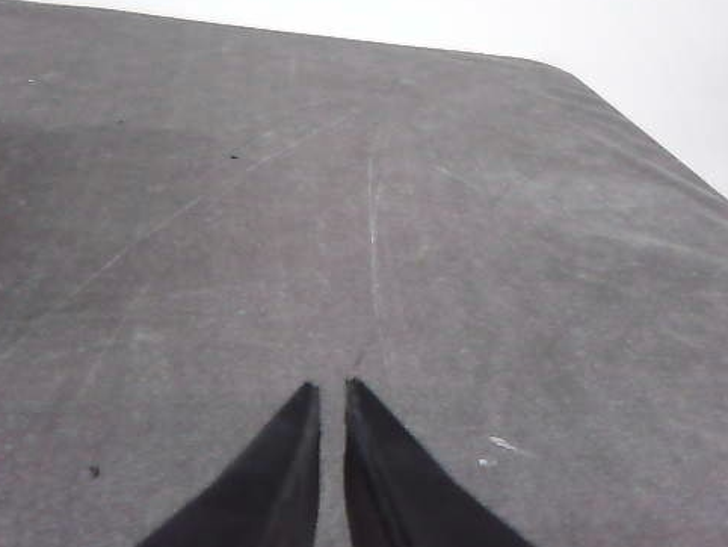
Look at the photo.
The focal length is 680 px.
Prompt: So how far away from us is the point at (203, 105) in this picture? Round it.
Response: 0.50 metres

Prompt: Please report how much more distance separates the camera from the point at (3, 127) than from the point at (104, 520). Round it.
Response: 0.19 metres

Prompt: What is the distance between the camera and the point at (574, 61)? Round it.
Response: 0.74 metres

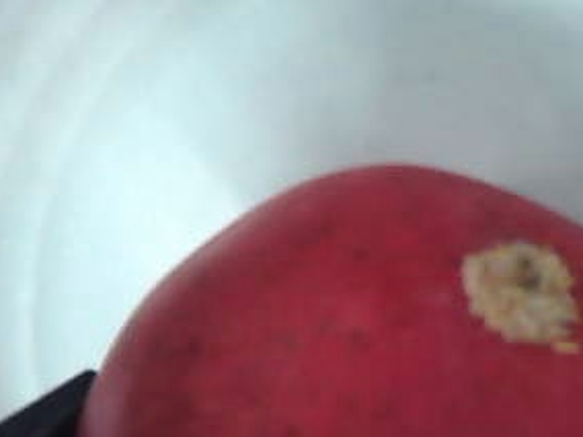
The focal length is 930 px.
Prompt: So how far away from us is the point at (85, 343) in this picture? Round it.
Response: 0.17 metres

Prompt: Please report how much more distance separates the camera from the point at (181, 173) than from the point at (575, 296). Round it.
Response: 0.07 metres

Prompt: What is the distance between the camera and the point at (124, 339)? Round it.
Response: 0.09 metres

